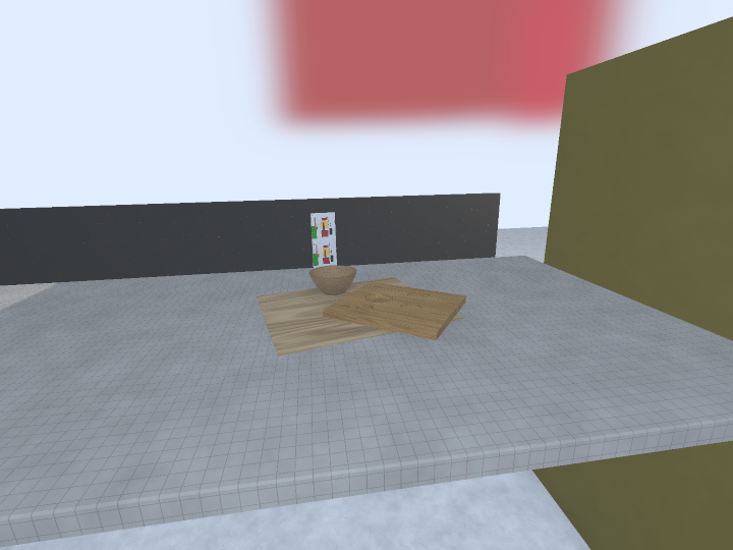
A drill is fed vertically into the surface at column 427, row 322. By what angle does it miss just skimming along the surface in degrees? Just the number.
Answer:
90
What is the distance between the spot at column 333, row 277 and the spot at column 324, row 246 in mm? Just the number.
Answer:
70
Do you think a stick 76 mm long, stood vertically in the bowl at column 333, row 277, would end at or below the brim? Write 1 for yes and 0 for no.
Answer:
0
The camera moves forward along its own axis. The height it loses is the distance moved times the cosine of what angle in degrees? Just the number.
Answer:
73
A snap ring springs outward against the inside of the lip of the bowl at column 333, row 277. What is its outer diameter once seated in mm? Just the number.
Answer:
89
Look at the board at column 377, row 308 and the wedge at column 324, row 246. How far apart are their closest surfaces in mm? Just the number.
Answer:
86
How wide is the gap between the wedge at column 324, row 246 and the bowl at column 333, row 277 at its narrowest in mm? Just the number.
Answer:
17
